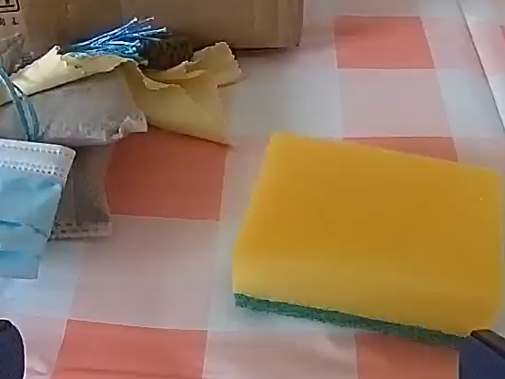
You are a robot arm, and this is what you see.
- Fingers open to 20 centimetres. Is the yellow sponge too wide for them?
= no
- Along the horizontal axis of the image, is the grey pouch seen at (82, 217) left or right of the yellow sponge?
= left
